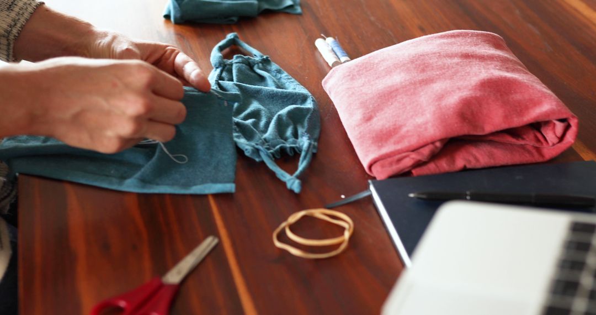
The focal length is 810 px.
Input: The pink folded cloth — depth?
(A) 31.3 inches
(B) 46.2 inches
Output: A
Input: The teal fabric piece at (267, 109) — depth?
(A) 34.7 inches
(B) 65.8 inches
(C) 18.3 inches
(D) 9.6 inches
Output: A
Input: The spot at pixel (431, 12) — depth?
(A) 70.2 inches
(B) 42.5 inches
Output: B
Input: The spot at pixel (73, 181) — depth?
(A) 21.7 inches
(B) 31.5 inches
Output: B
